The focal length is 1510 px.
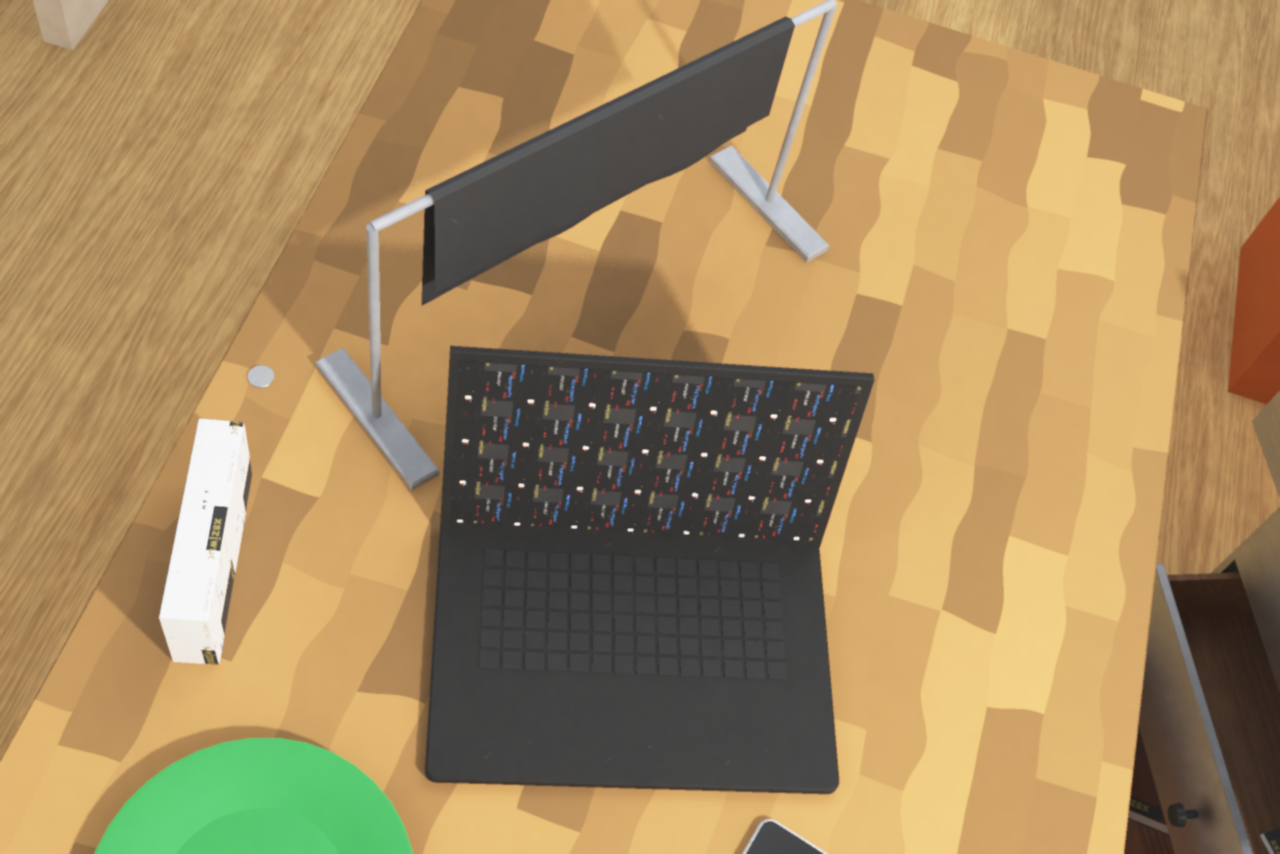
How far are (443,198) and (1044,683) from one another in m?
0.675

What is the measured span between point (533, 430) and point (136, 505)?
95.1 centimetres

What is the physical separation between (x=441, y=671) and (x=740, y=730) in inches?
10.04

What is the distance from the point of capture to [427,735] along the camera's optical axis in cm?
122.7

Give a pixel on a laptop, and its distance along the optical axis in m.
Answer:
[636, 573], 1.328 m

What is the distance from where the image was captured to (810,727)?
1274mm

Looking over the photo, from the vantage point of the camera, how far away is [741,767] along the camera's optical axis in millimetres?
1247

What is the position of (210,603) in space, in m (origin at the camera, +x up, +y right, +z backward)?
(-0.138, -0.336, -1.177)

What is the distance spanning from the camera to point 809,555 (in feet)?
4.465

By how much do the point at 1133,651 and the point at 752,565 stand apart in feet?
1.173

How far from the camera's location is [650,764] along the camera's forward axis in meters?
1.238

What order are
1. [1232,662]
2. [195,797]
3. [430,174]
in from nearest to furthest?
[195,797], [430,174], [1232,662]

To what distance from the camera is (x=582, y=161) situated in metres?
1.258

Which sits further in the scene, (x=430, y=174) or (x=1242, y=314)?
(x=1242, y=314)

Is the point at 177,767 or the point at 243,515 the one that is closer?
the point at 177,767

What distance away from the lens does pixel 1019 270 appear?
1.588 meters

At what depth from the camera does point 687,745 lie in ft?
4.104

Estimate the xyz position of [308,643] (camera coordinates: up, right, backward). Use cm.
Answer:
(-18.2, -27.8, -126.5)
